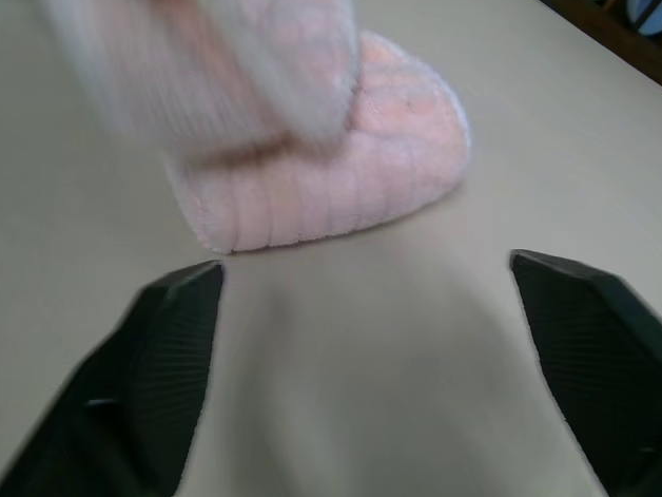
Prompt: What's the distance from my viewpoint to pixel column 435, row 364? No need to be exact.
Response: Roughly 14 centimeters from the viewpoint.

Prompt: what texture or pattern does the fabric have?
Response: fuzzy with ribbed lines

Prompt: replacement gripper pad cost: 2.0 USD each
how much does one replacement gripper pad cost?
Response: One replacement gripper pad costs 2.0 USD.

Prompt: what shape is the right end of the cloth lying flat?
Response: It has a rounded end.

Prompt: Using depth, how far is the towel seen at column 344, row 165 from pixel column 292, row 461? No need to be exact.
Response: It's about 10 centimeters.

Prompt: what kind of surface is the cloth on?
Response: a plain, pale beige flat surface

